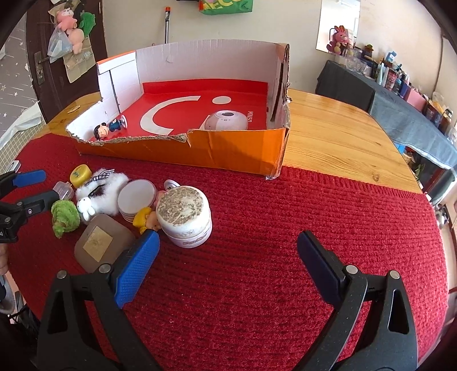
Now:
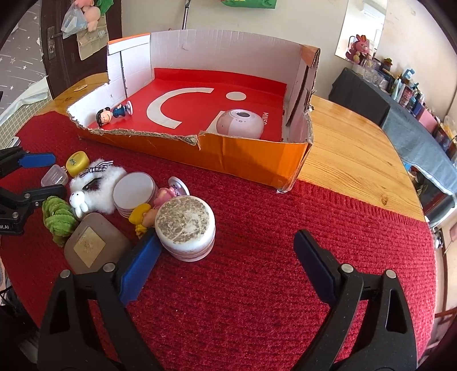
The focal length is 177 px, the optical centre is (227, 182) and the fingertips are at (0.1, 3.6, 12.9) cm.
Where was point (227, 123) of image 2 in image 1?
[214, 123]
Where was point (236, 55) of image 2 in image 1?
[217, 61]
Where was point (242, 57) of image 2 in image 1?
[223, 63]
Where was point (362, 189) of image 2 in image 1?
[351, 169]
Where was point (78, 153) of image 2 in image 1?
[80, 166]
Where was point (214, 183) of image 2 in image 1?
[208, 177]
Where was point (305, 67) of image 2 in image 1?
[280, 63]
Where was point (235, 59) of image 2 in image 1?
[218, 65]
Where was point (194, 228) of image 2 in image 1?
[190, 211]
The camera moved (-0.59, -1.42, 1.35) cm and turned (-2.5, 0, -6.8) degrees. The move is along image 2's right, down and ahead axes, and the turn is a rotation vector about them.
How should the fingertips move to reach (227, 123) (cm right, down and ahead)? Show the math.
Match in image 1: (214, 123)
Lens distortion: small
Corrected for the turn = (214, 123) rotated by (2.5, 0, 6.8) degrees = (221, 113)
Parallax in y = 113 - 123 = -10 px
Pixels from centre = 113 - 182 = -69 px
Depth = (focal length * move down - pixels from centre * move ahead) / parallax = (177 * (-1.42) - (-69) * 1.35) / (-10) = (-251.34 - (-93.15)) / (-10) = -158.19 / (-10) = 15.8 cm
Right of the camera: about 0.1 cm
Down from the camera: about -5.4 cm
From the fingertips = (right, down, depth) - fingertips = (0.1, -5.4, 15.8) - (0.1, 3.6, 12.9) = (0.0, -9.0, 2.9) cm
Between the fingers? no
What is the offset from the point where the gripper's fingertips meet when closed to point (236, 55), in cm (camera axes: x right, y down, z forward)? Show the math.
Match in image 1: (217, 61)
Lens distortion: too large to triangulate
Depth: about 23.7 cm
Right of the camera: about 1.5 cm
Down from the camera: about -21.0 cm
From the fingertips = (right, down, depth) - fingertips = (1.5, -21.0, 23.7) - (0.1, 3.6, 12.9) = (1.4, -24.6, 10.8) cm
Between the fingers? no
